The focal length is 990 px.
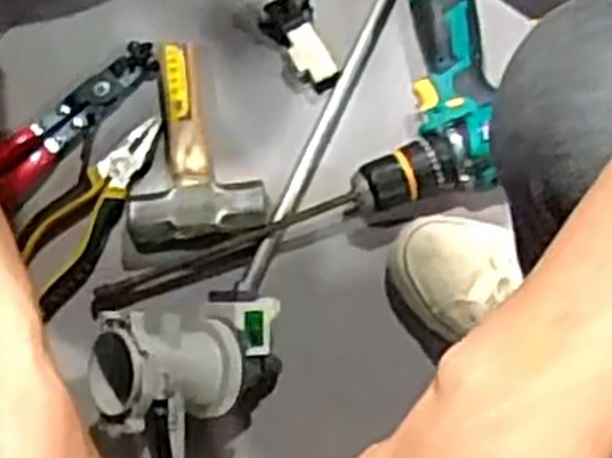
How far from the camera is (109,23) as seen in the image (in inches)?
33.96

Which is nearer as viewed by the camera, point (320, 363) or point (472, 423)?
point (472, 423)

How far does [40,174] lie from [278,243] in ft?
0.682

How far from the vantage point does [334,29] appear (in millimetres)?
859

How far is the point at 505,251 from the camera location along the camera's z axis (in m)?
0.787

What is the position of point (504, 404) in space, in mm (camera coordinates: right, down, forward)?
(58, 52, 297)

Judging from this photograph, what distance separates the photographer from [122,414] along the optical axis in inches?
26.33

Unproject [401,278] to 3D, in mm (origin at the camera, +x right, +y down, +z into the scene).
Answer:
(74, 39, 782)

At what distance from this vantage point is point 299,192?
802mm

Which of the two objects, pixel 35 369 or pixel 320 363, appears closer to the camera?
pixel 35 369

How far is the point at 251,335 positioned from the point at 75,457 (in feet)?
1.195

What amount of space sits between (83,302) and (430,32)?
360 mm

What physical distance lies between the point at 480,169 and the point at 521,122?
0.387 meters

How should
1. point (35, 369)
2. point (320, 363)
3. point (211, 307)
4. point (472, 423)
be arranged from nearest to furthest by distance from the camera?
point (472, 423), point (35, 369), point (211, 307), point (320, 363)

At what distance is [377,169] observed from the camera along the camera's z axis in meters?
0.797

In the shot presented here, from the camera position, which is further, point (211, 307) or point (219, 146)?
point (219, 146)

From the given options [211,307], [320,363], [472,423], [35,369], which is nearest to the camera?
[472,423]

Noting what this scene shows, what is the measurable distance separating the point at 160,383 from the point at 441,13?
386 millimetres

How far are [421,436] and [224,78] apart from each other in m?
0.568

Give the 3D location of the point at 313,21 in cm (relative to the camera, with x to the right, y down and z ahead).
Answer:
(0.6, -17.8, 85.1)

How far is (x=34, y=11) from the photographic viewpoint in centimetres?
84.1

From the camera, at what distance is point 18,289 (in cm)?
40.9

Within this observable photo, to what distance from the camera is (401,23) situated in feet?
2.821
